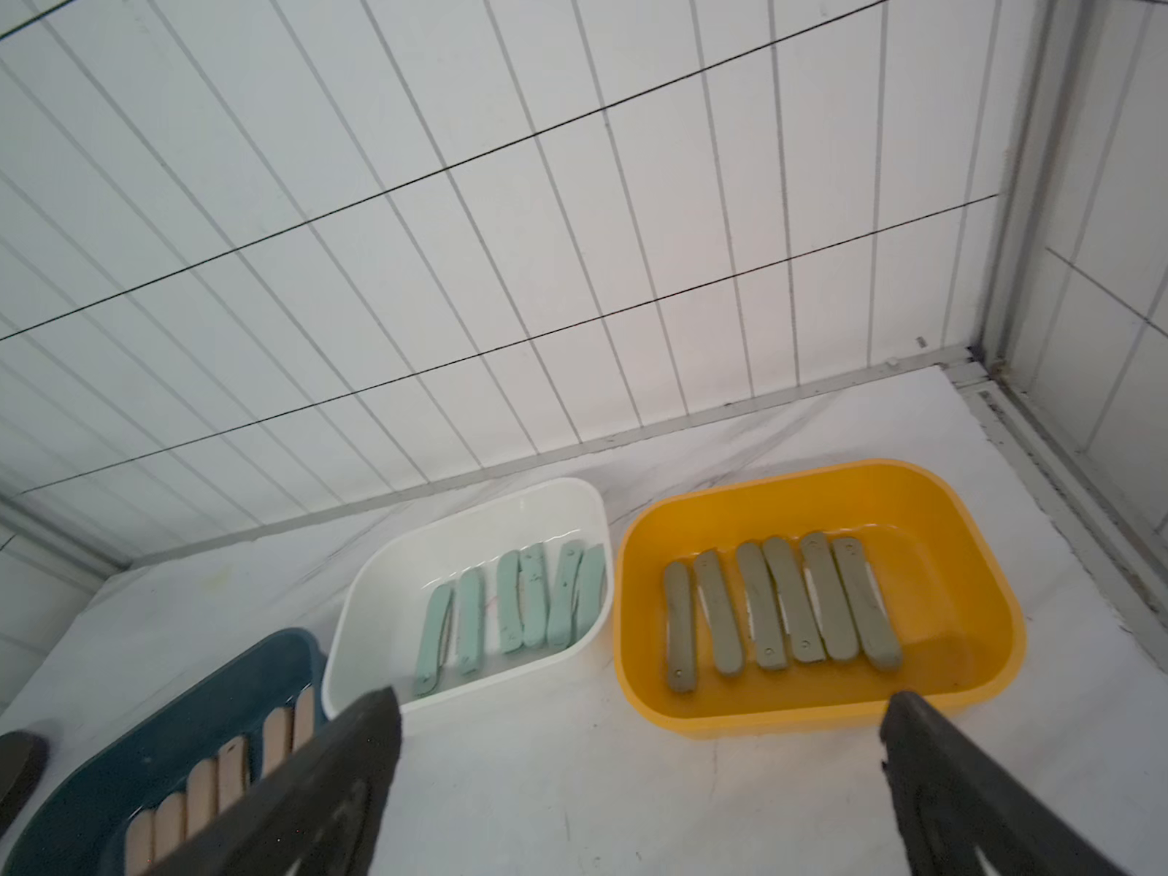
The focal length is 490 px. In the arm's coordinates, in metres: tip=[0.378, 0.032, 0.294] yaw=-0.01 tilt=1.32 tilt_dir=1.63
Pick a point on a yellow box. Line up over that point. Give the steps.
Yellow box: at (885, 503)
Going straight down, the gripper lands: below the picture
Offset right in the picture ~ 0.128 m
Offset up in the picture ~ 0.219 m
Picture right, in the arm's axes = (cos(yaw), sin(yaw)) = (cos(-0.01), sin(-0.01)) = (1.000, -0.010)
Picture up, in the arm's axes = (-sin(yaw), cos(yaw)) = (0.010, 1.000)
Move = offset right * picture right + offset up * picture up = 0.128 * (1.000, -0.010) + 0.219 * (0.010, 1.000) = (0.130, 0.218) m
Target = tip + move = (0.378, 0.032) + (0.130, 0.218) = (0.508, 0.250) m
Distance to move = sqrt(0.130**2 + 0.218**2) = 0.254 m
Lined up to begin with (within 0.02 m)? 0.254 >= 0.02, so no
